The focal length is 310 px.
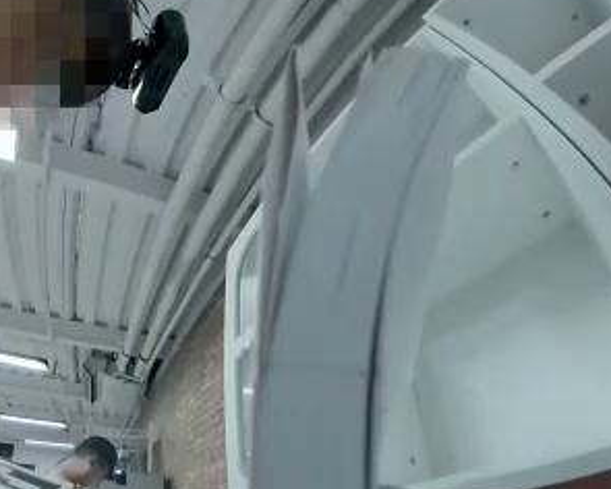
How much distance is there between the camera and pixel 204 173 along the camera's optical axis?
140.6 centimetres

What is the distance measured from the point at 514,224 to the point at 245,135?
1101 mm

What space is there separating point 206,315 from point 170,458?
3.899 feet

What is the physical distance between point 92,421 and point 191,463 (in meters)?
3.054

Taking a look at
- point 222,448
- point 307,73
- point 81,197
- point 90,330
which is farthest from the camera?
point 90,330

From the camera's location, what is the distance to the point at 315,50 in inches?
41.39

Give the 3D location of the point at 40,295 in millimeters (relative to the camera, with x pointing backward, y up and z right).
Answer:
(-2308, -303, -2317)

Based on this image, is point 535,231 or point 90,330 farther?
point 90,330

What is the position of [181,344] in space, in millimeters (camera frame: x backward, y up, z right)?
(-2420, -790, -1046)

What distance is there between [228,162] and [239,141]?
0.105 m

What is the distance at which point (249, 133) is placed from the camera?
1271 mm

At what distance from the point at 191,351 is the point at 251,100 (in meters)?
1.704

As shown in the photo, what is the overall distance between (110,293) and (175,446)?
137.5 cm

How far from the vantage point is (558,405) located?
317 millimetres

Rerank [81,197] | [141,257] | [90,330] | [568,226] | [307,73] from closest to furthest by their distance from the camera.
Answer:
1. [568,226]
2. [307,73]
3. [81,197]
4. [141,257]
5. [90,330]

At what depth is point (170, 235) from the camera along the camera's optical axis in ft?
5.232

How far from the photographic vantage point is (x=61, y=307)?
247.6cm

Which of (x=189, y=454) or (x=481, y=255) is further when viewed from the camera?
(x=189, y=454)

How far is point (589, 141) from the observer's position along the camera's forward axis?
0.679 feet

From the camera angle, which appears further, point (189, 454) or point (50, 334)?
point (50, 334)

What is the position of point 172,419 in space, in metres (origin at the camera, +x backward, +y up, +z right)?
(-2.111, -1.317, -1.082)

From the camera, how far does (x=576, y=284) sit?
1.195 ft

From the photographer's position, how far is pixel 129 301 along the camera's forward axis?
8.368 ft
